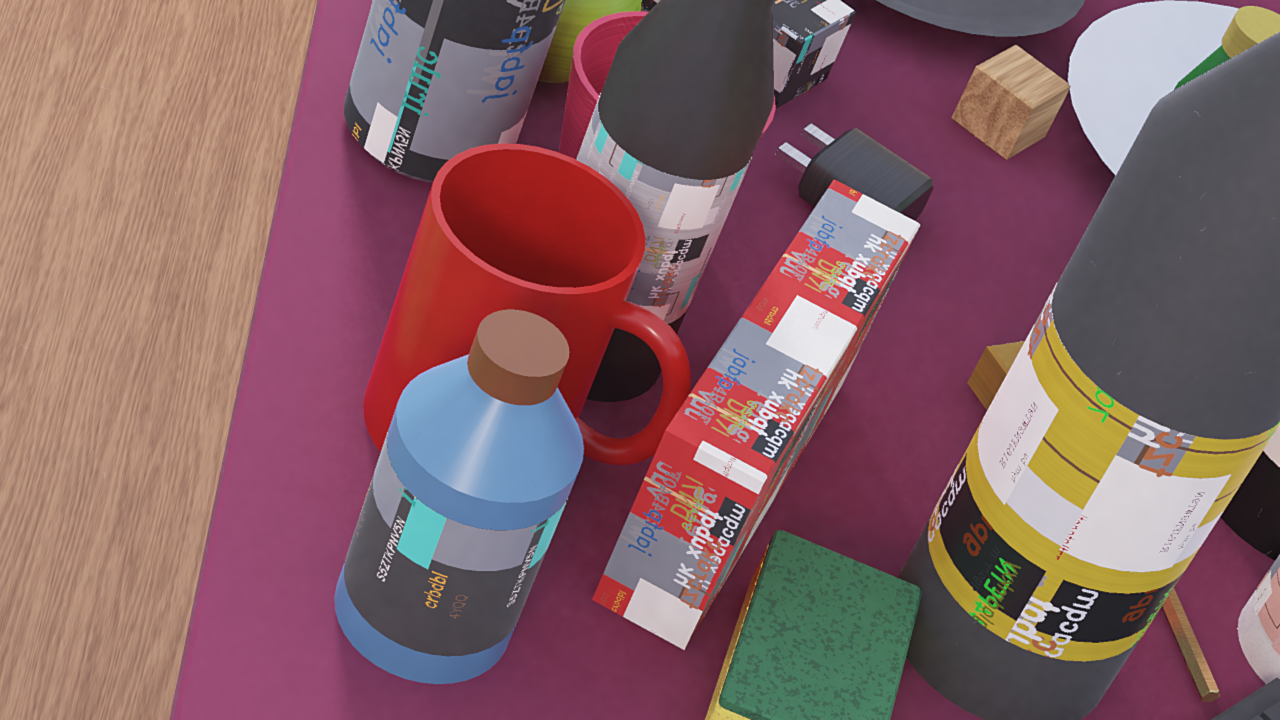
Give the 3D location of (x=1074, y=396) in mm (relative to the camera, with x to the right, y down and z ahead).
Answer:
(144, 12, 883)

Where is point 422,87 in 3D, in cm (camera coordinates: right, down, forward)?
(-8.6, -10.8, 105.7)

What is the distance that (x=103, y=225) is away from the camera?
2.31 m

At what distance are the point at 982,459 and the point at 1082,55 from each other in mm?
408

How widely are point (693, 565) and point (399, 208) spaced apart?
0.765 ft

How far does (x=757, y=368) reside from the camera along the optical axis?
93.2 cm

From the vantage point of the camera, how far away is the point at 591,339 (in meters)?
0.93

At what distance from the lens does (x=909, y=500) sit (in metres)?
1.04

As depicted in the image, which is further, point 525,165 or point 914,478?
point 914,478

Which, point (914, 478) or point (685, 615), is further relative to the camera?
point (914, 478)

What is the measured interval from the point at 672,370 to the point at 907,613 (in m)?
0.12

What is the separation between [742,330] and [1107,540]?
0.483 feet

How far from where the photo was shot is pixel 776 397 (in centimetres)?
92.4

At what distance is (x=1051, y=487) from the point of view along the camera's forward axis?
2.961 feet

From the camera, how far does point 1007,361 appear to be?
1.08 m

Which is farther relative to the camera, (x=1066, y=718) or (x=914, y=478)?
(x=914, y=478)

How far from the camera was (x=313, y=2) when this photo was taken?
263.2 centimetres
